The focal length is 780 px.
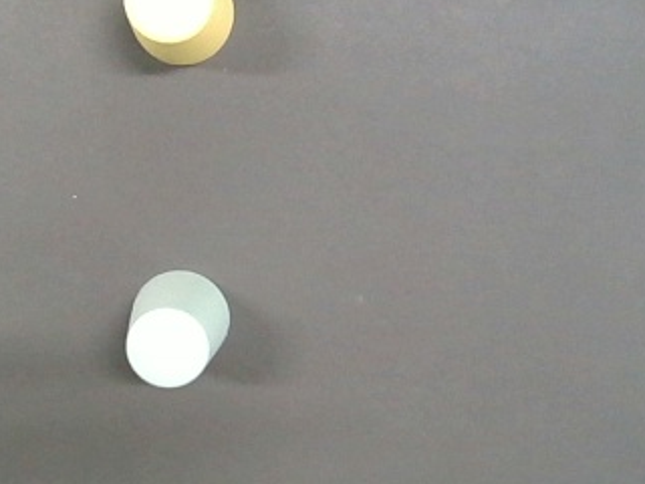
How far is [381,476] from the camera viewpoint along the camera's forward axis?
629 mm

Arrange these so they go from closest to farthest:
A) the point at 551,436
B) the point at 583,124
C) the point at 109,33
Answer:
the point at 109,33, the point at 583,124, the point at 551,436

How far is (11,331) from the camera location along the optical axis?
58.9 centimetres

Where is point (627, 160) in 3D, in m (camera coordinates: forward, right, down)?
(0.601, 0.224, -0.060)

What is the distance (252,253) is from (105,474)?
217 millimetres

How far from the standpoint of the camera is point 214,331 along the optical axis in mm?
533

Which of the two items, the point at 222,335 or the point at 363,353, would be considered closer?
the point at 222,335

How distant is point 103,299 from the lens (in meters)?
0.590

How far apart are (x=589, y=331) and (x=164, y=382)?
331 mm

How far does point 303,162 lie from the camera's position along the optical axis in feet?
1.917

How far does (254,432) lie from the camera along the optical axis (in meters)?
0.615

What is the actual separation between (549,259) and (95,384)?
0.363 metres

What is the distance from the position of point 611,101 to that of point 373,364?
26.2 centimetres

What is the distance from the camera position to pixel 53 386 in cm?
59.8

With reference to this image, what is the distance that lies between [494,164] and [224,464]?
1.028 ft

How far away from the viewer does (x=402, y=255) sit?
60.1cm

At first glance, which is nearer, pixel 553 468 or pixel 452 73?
pixel 452 73

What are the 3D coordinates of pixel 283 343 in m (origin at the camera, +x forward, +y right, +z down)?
(0.606, -0.032, 0.079)

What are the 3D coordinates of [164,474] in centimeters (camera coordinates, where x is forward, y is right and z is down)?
(61.6, -12.8, 18.7)

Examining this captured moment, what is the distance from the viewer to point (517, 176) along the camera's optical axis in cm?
59.7

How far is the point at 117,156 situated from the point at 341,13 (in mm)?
195

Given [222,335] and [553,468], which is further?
[553,468]

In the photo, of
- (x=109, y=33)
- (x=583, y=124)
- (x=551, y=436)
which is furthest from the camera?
(x=551, y=436)
